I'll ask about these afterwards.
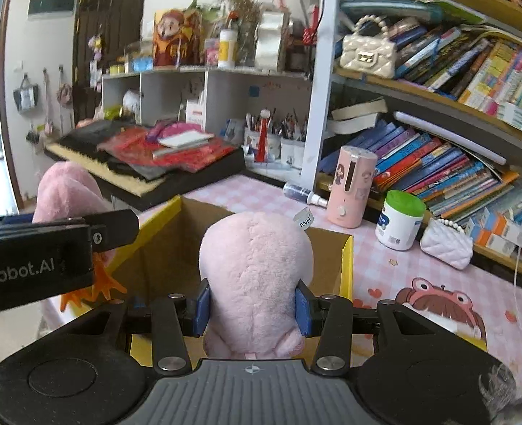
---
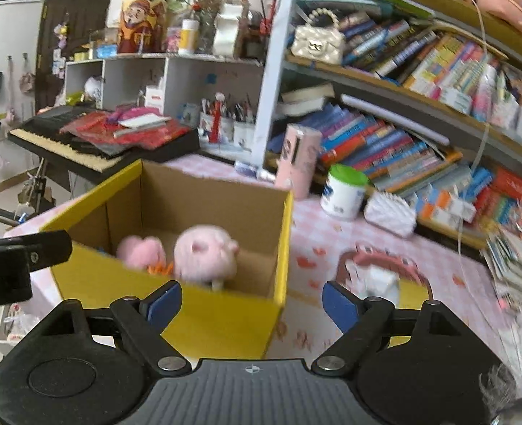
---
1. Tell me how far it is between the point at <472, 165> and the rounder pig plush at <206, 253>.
76.2 cm
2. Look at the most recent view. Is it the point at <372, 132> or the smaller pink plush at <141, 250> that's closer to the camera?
the smaller pink plush at <141, 250>
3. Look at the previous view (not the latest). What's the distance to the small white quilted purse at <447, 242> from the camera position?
47.3 cm
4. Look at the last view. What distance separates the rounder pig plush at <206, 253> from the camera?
28.2 cm
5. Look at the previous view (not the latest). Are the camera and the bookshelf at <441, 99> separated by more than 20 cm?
yes
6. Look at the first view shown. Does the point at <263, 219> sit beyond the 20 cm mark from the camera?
no
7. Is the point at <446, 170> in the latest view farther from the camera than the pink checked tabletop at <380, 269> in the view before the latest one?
yes
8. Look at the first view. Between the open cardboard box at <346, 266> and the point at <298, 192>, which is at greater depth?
the point at <298, 192>
